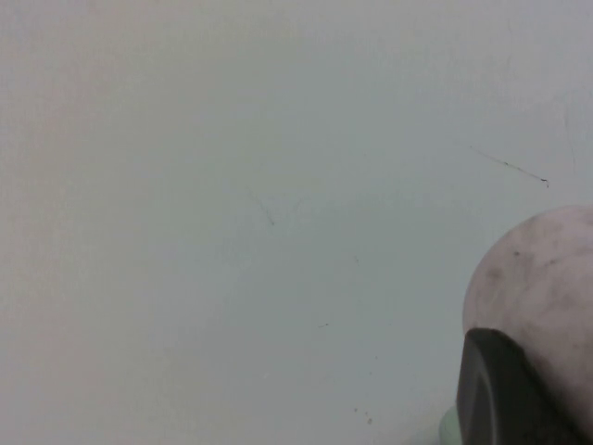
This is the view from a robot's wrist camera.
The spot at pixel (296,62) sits 47.9 cm from the camera.
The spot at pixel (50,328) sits 46.1 cm from the camera.
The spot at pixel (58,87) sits 43.5 cm from the camera.
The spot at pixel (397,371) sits 56.5 cm from the camera.
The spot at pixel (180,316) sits 48.5 cm from the camera.
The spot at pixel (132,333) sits 47.7 cm from the camera.
